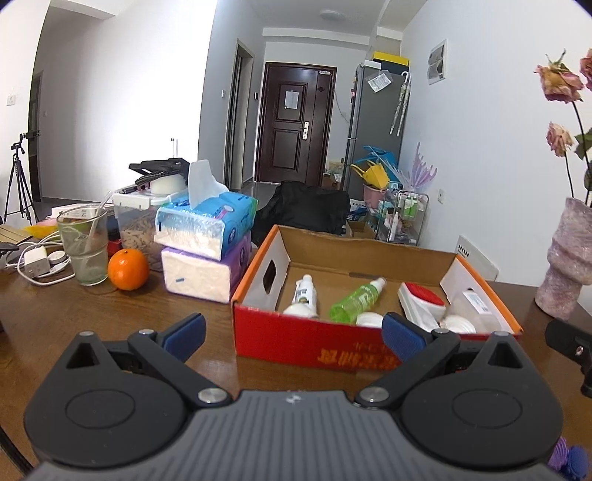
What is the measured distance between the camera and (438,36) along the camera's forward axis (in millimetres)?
1512

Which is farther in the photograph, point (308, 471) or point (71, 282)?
point (71, 282)

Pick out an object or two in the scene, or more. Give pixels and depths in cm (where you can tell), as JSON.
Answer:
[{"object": "green spray bottle", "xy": [357, 300], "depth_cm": 34.4}, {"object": "white bottle", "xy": [305, 296], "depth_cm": 34.2}, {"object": "red-topped brush", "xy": [422, 302], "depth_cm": 29.0}, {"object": "glass", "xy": [84, 246]}]

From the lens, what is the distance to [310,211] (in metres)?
1.626

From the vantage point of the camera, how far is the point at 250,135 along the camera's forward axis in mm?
4024

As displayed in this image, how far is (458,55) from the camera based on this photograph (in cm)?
125.3

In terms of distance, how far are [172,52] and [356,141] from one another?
2105mm

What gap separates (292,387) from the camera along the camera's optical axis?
0.801ft

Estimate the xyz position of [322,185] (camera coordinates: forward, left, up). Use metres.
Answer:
(4.279, -0.438, 0.955)

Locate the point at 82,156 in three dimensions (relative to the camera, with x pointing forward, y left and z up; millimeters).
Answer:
(2486, 2569, 1088)

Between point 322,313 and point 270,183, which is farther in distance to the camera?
point 270,183

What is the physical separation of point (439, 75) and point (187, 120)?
2.208 meters

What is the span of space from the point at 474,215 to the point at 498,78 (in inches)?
29.15

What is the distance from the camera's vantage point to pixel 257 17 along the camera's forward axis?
2.963 m

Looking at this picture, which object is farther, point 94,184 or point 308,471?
point 94,184

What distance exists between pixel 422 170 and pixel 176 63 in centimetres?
242.7

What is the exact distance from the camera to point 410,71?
2309 millimetres

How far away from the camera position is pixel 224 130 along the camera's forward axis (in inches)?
118.28
